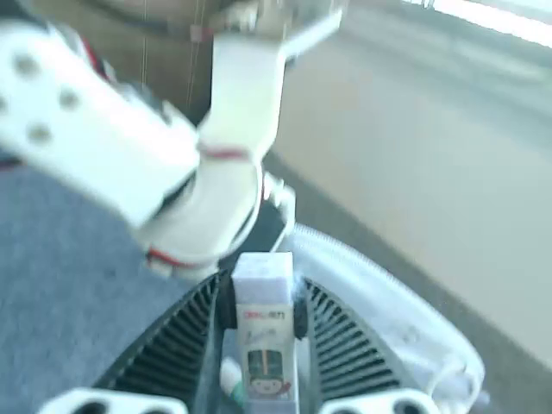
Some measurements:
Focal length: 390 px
Looking through the camera, point (23, 102) is about 9 cm away.
The photo places point (229, 136) at a depth of 15 cm.
The range offset of point (523, 280) beyond point (90, 379) is 14 cm.
The distance from the camera to the eraser located at (263, 331) is 12 cm.
Between point (397, 141) and point (496, 87), the greater distance from the camera belongs to point (397, 141).
The distance of point (397, 141) from the eraser located at (263, 331) is about 45 cm.
